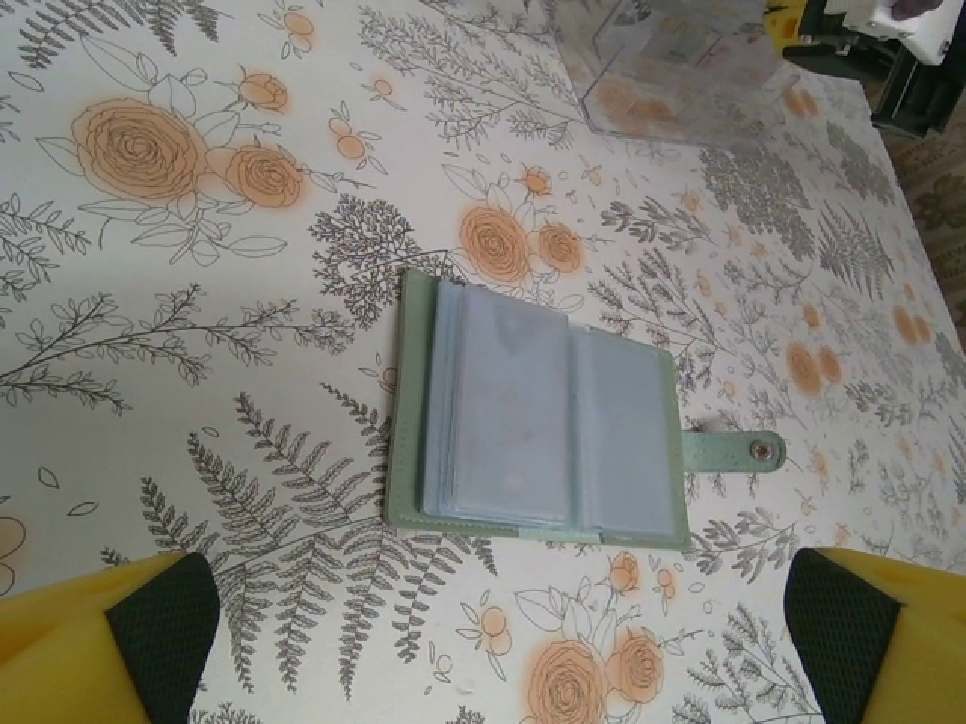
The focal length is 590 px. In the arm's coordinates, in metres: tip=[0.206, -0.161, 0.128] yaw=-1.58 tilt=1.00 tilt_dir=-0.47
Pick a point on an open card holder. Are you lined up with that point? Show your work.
Open card holder: pixel (529, 415)
Going straight down, the gripper lands at: (286, 597)
Error right in the picture ≈ 0.088 m
Error up in the picture ≈ 0.071 m
Picture right, in the arm's axes = (cos(yaw), sin(yaw)) = (cos(-1.58), sin(-1.58)) = (-0.009, -1.000)
Picture up, in the arm's axes = (-sin(yaw), cos(yaw)) = (1.000, -0.009)
Move = error right · picture right + error up · picture up = 0.088 · (-0.009, -1.000) + 0.071 · (1.000, -0.009) = (0.070, -0.089) m
Target = tip + move = (0.206, -0.161) + (0.070, -0.089) = (0.276, -0.250) m
Distance to move = √(0.070² + (-0.089)²) = 0.113 m
Lined up (within 0.02 m)? 0.113 ≥ 0.02, so no
